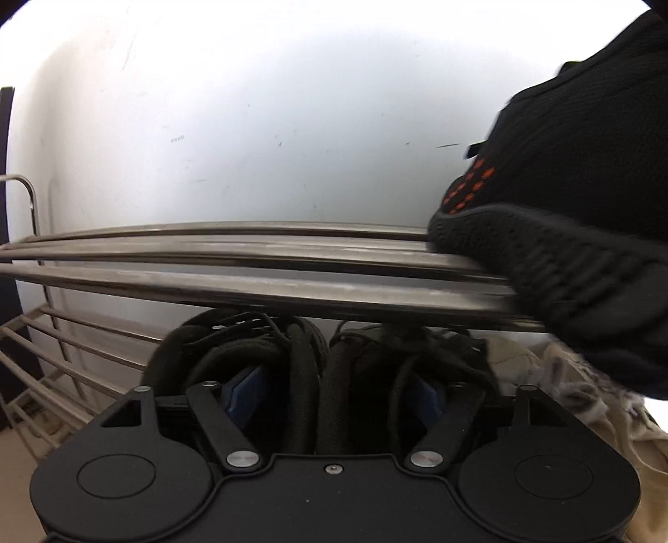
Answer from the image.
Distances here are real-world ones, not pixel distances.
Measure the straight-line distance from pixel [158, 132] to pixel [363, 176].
26.7 cm

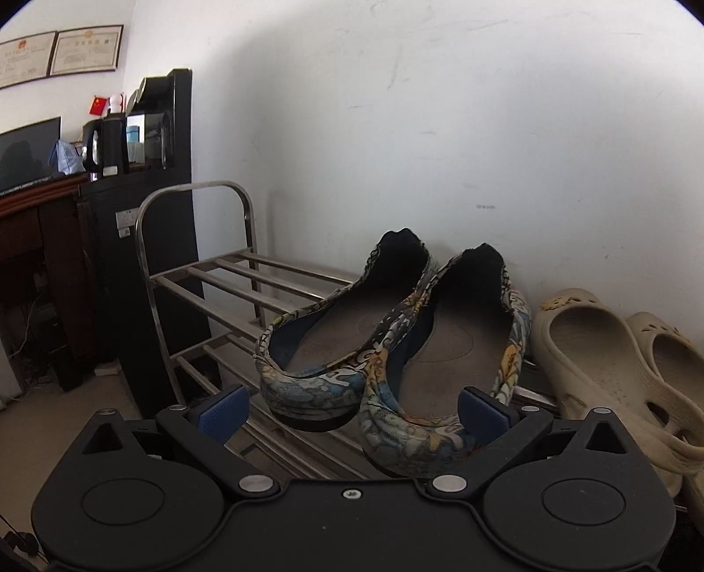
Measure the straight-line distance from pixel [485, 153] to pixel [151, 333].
91.7 cm

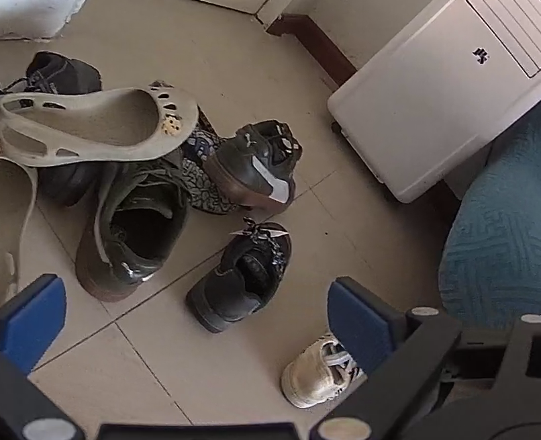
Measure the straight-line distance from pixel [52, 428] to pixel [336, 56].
154.3 cm

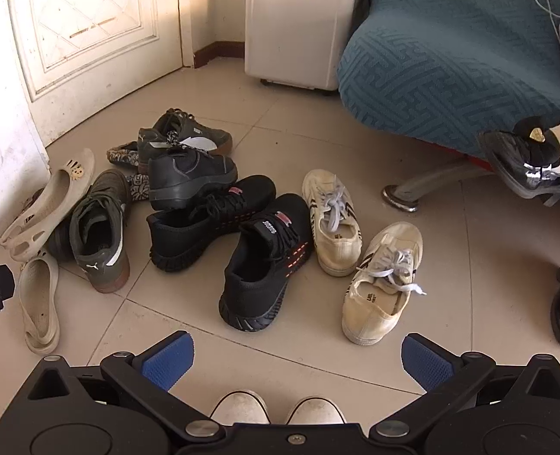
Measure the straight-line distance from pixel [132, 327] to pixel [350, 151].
65.5 cm

